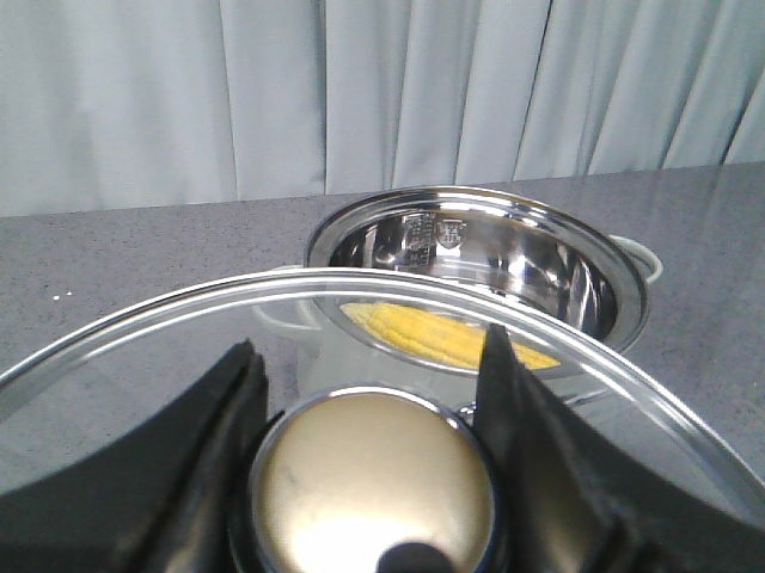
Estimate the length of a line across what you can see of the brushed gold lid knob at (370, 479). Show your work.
Physical size ≈ 3.9 cm
Edge pixels: (250, 479), (495, 479)
Apparent size = 495 − 250 = 245 px
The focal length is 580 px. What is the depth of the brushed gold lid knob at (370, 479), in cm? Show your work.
Distance = focal length × physical size / apparent size = 580 × 3.9 / 245 = 9.2 cm
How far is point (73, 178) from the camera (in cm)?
69.4
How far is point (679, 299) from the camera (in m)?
0.628
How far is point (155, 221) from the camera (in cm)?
70.8
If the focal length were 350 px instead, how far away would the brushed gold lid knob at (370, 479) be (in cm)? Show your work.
Distance = focal length × physical size / apparent size = 350 × 3.9 / 245 = 5.6 cm
